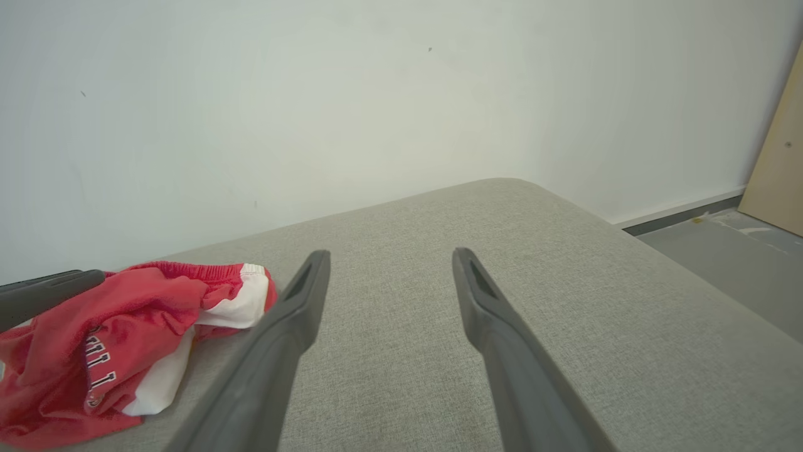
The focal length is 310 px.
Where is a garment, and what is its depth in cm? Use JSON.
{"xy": [125, 320], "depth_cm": 19.3}
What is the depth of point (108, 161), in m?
0.52
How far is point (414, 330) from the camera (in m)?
0.25
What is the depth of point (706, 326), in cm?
22.2
